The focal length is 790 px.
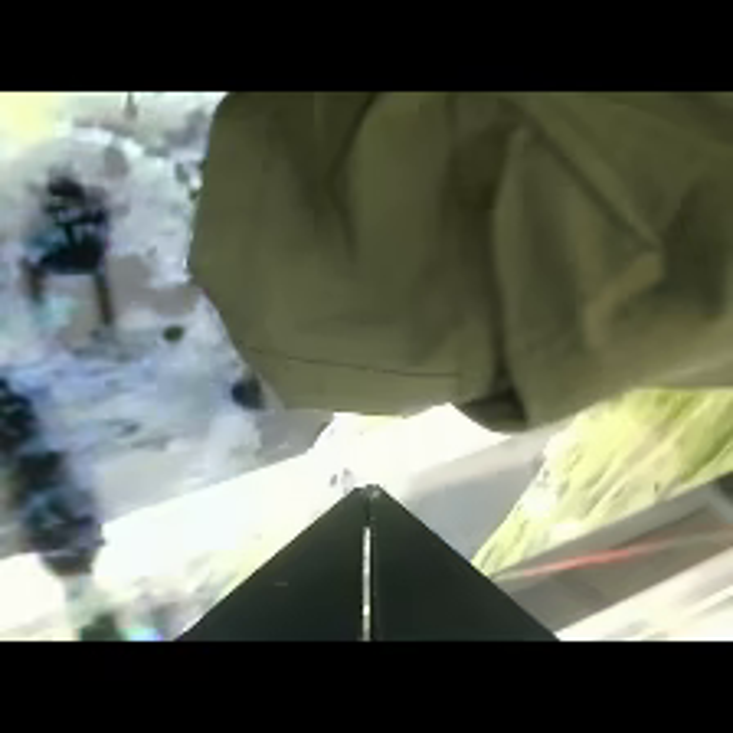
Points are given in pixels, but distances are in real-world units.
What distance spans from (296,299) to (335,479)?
0.082 metres

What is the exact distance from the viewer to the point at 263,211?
23.3cm

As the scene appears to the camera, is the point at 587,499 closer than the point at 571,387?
No

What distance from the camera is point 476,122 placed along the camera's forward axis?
0.708 ft

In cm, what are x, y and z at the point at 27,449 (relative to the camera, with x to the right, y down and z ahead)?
(-10.0, 2.3, 25.0)

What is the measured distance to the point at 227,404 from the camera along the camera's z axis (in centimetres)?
26.5

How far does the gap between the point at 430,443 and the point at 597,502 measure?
8.1 centimetres

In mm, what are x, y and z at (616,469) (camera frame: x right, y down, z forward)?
(110, 36, 316)

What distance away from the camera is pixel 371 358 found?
22.1 centimetres

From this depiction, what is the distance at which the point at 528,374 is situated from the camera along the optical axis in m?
0.205

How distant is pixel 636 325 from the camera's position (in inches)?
7.69

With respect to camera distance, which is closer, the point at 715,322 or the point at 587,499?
the point at 715,322

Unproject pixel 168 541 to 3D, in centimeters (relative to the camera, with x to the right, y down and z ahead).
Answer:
(-5.9, 5.5, 26.6)

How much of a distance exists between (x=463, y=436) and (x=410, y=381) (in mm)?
77

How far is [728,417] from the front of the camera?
32.8 cm

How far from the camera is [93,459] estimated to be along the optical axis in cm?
25.6

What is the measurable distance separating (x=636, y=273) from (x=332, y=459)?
0.413ft

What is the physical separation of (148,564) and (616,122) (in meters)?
0.198

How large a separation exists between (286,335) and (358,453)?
7.0 cm

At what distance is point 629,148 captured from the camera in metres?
0.204
